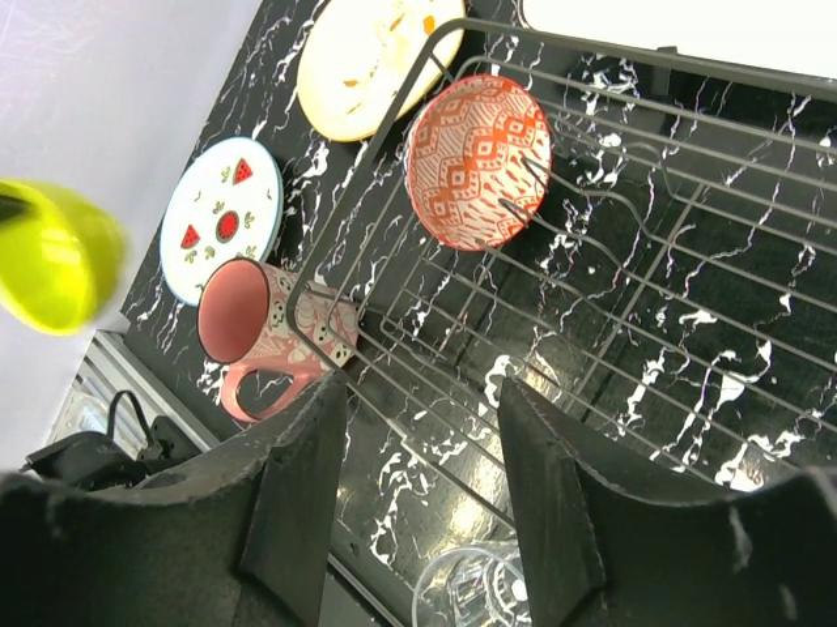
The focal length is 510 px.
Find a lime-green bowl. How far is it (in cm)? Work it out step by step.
Position in the image: (71, 235)
Edges: (62, 188), (62, 335)
Size in pixels = 335 − 188 = 147 px
Real size ≈ 10.3 cm
Distance = focal length × real size ÷ size in pixels = 510 × 10.3 ÷ 147 = 35.7 cm
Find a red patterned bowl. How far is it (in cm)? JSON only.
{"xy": [475, 133], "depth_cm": 39.0}
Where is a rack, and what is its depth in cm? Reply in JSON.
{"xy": [663, 301], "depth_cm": 35.5}
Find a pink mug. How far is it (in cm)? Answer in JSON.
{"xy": [245, 333], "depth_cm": 40.6}
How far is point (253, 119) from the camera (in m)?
0.629
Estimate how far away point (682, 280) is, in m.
0.351
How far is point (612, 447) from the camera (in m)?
0.090
